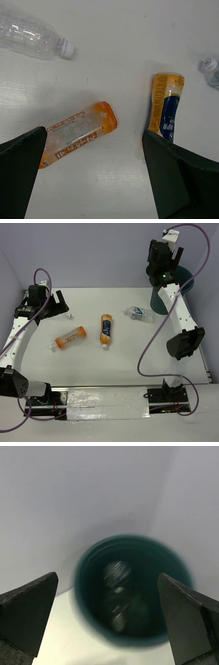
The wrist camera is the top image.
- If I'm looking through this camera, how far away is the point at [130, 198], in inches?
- 17.0 inches
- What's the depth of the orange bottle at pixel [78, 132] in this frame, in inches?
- 12.4 inches
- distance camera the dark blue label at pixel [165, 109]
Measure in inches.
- 15.1 inches
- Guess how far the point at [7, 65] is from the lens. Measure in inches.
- 12.6 inches
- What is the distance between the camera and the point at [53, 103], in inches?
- 13.9 inches
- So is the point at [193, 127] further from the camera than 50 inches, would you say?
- No
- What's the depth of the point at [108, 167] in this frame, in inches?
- 15.9 inches
